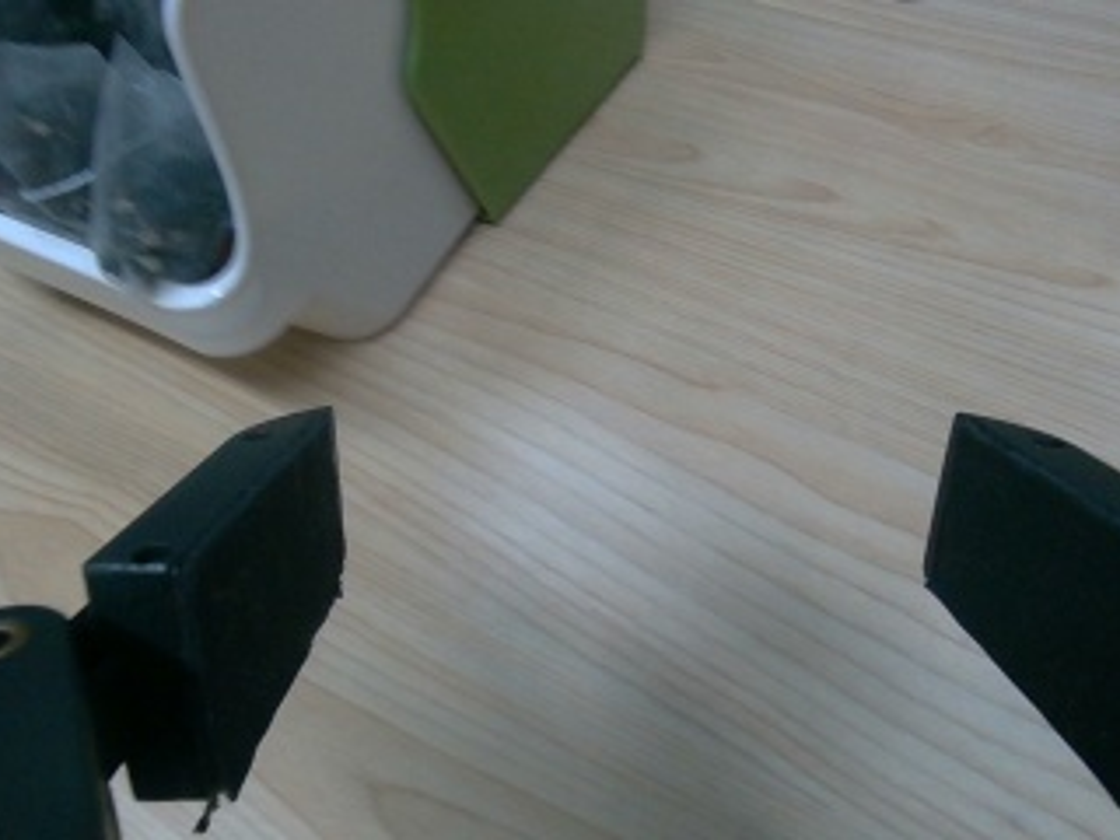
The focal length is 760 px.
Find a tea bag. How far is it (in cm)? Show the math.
Pixel: (159, 201)
Opposite edges: (162, 71), (162, 281)
Apparent size = 281 - 71 = 210 px
True size ≈ 4.2 cm
Distance from the camera = focal length * true size / apparent size = 760 * 4.2 / 210 = 15.2 cm
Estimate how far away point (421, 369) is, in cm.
21.8
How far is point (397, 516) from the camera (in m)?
0.191
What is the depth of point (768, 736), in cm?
15.8
